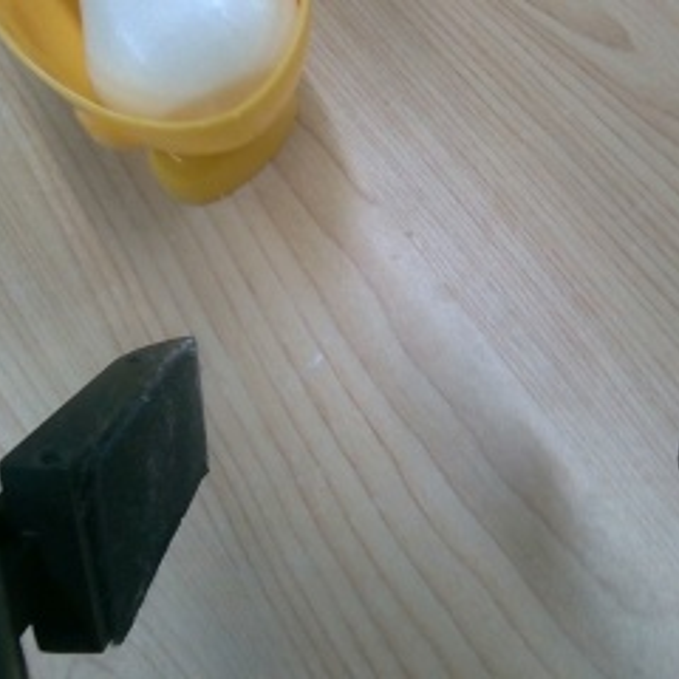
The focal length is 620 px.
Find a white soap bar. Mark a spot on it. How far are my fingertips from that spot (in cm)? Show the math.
Where the fingertips would meet: at (443, 374), depth ~ 11.2 cm
White soap bar: at (182, 52), depth ~ 13.3 cm
Forward = object depth - fingertip depth = 13.3 - 11.2 = 2.1 cm
Right of the fingertips ~ -5.5 cm
Down from the fingertips ~ -6.9 cm
Total distance = sqrt(forward**2 + right**2 + down**2) = sqrt(2.1**2 + (-5.5)**2 + (-6.9)**2) = 9.1 cm
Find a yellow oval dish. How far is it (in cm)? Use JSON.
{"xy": [210, 151], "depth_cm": 14.6}
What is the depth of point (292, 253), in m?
0.175
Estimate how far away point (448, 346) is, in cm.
16.5
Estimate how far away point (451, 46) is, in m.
0.193
